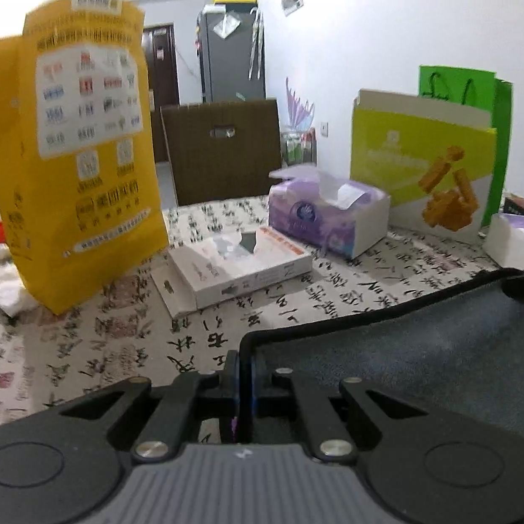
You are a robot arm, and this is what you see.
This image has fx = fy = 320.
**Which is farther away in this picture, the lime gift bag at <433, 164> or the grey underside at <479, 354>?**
lime gift bag

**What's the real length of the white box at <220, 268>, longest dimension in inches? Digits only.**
6.2

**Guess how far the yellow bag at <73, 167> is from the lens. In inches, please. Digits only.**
9.2

